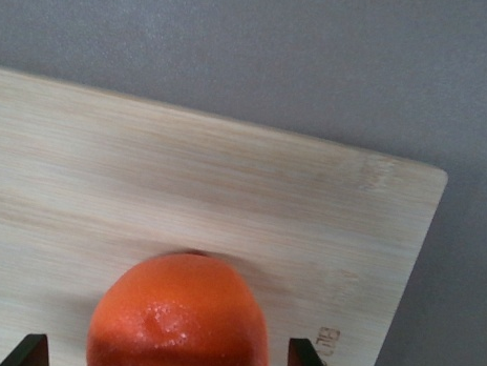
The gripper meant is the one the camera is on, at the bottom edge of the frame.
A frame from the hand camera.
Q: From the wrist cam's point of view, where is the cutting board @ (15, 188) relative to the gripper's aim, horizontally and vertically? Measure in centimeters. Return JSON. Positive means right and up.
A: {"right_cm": -7.1, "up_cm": 6.8}
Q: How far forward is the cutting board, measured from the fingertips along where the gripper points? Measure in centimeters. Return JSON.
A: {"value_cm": 2.7}
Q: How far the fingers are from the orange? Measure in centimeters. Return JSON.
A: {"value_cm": 2.5}
